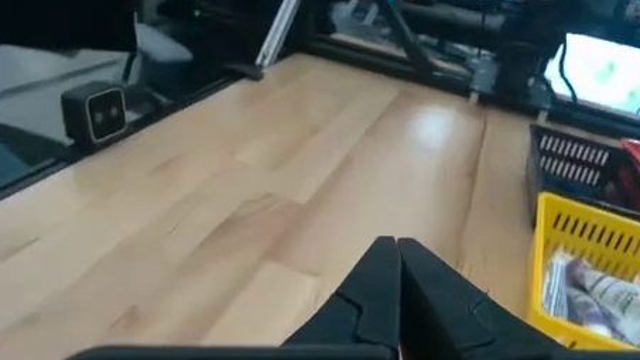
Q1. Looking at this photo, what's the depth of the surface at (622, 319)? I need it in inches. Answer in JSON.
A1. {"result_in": 11.4}

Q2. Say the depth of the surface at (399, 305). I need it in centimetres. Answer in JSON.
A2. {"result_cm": 7.5}

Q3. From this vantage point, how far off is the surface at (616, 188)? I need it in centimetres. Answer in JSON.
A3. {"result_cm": 46.0}

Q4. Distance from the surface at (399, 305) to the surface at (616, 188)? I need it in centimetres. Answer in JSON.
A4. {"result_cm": 48.9}

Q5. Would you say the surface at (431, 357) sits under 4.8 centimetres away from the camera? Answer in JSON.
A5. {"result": false}

